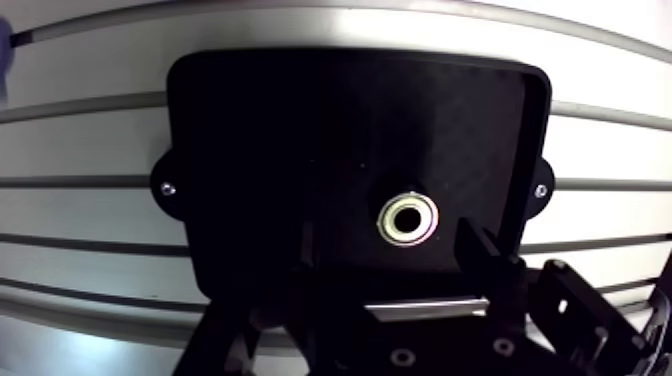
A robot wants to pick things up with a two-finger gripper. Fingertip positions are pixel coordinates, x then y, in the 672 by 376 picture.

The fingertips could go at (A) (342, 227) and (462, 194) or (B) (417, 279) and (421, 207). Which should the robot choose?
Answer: A

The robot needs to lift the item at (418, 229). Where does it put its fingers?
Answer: [[359, 232], [447, 192]]

